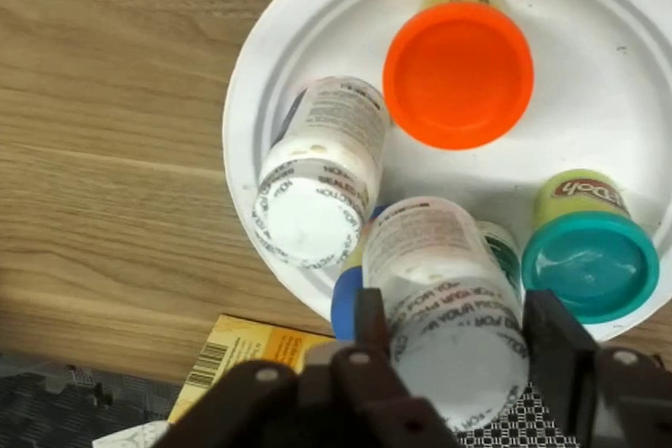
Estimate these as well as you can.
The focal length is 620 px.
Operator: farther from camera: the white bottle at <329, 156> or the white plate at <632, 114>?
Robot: white plate
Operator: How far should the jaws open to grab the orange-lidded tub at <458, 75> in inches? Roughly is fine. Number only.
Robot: 2
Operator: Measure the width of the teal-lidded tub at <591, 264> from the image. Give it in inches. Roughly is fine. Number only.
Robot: 2
